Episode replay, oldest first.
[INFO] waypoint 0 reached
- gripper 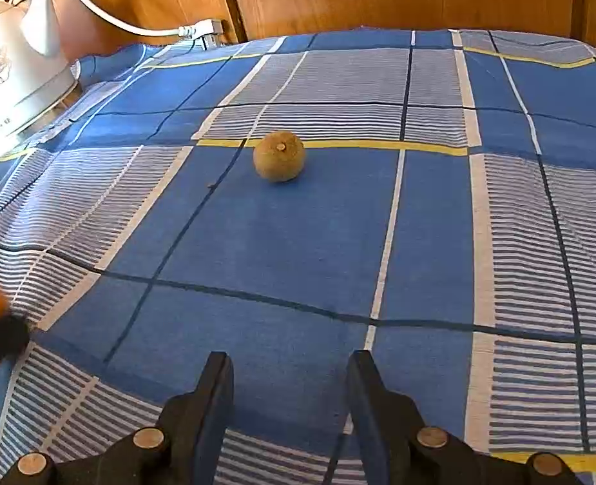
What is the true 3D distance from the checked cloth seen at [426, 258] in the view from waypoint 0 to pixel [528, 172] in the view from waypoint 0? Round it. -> 0.08 m
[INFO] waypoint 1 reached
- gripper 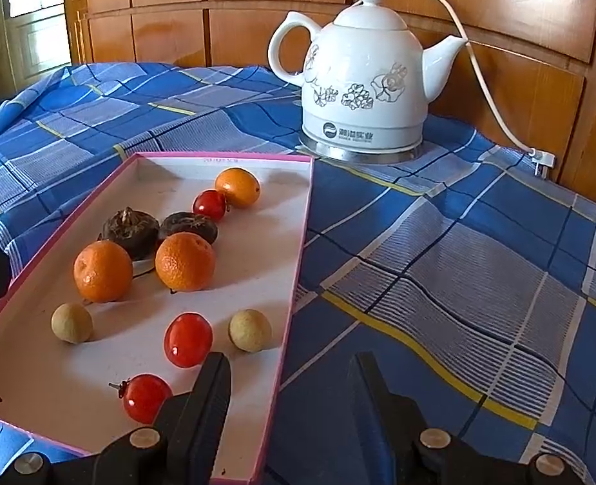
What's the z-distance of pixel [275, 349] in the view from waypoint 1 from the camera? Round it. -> 0.22 m
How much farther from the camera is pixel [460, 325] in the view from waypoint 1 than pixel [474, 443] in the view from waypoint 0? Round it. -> 0.15 m
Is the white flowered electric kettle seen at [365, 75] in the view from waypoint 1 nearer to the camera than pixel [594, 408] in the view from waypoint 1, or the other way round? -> pixel [594, 408] in the view from waypoint 1
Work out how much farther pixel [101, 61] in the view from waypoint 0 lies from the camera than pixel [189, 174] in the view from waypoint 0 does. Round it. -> 0.25 m
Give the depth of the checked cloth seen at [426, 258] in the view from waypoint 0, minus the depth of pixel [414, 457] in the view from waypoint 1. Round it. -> 0.08 m
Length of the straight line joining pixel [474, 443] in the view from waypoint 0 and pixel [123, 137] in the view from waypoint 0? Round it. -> 0.29 m
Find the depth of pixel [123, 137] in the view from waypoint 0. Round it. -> 0.27 m
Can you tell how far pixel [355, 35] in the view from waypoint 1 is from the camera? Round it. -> 0.37 m
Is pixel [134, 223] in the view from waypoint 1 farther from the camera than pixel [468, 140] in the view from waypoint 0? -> yes
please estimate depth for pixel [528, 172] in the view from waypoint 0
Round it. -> 0.17 m
